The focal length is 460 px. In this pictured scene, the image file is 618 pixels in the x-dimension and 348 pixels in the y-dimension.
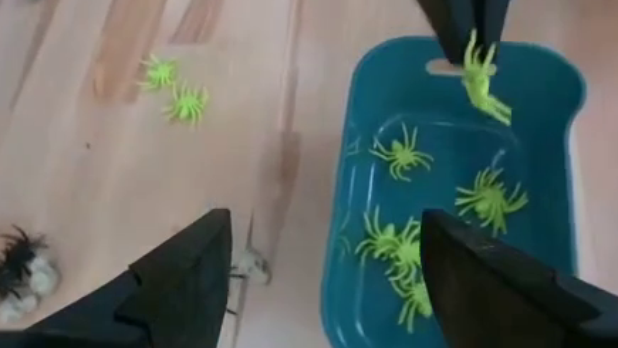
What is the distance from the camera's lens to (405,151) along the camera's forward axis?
0.257 meters

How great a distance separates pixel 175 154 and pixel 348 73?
0.117m

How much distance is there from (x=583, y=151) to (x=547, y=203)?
55 mm

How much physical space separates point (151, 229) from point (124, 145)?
0.195 feet

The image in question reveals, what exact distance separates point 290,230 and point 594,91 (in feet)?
0.627

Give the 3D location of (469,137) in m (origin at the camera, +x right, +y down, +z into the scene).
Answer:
(0.088, -0.020, 0.257)

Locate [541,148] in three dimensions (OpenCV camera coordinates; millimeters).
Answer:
(116, -13, 233)

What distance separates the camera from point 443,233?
0.095 meters

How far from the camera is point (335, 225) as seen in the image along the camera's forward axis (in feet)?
0.627

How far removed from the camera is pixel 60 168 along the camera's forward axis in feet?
0.914

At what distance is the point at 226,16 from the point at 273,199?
0.141 m

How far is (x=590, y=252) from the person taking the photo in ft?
0.765

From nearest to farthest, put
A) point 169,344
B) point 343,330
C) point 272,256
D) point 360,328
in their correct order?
point 169,344, point 343,330, point 360,328, point 272,256

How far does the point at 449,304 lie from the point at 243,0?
0.916 feet

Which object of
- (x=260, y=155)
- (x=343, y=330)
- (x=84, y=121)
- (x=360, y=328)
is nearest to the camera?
(x=343, y=330)

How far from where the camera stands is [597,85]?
26.9 centimetres

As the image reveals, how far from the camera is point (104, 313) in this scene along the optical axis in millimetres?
61

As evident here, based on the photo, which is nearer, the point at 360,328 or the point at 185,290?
the point at 185,290

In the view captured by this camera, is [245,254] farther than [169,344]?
Yes

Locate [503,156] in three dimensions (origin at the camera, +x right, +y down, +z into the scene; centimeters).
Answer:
(10.4, -0.9, 25.0)

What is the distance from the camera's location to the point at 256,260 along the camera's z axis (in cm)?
23.9

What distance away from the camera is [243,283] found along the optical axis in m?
0.242
